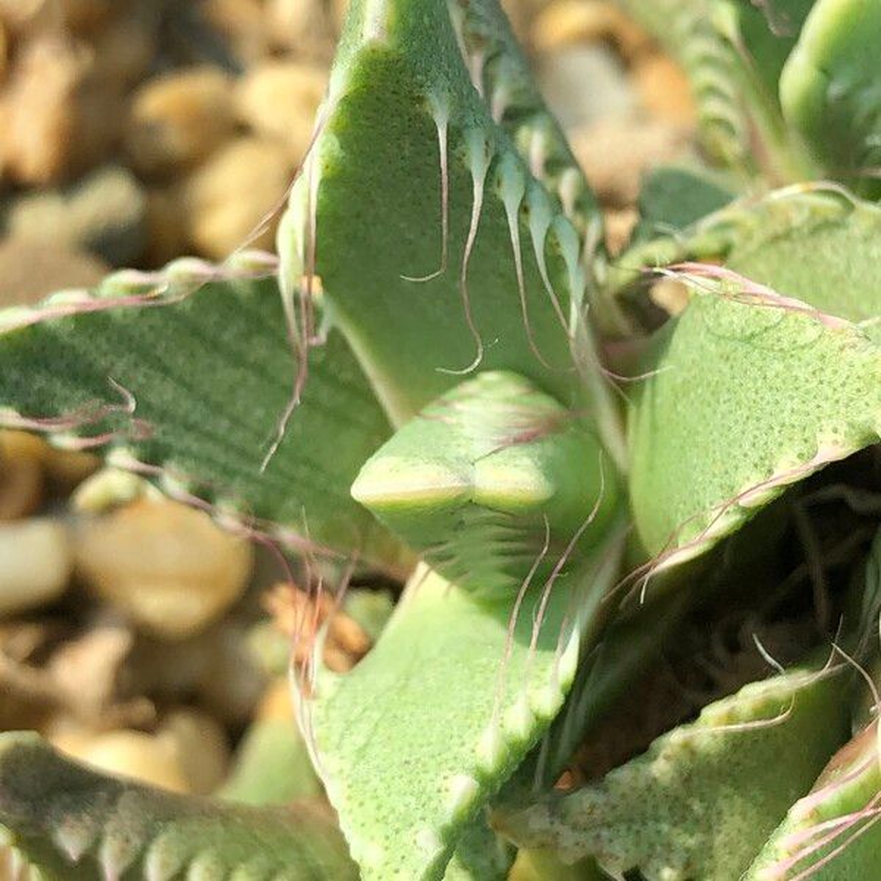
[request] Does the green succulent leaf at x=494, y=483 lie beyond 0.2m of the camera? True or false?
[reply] false
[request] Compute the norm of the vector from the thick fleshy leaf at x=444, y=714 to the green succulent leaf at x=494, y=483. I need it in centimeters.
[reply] ~1.2cm
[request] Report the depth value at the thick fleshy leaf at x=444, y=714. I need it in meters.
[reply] ~0.096m
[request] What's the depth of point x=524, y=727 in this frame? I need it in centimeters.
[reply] ~9.2cm
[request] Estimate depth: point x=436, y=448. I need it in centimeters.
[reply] ~9.5cm
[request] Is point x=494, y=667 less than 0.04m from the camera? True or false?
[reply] false
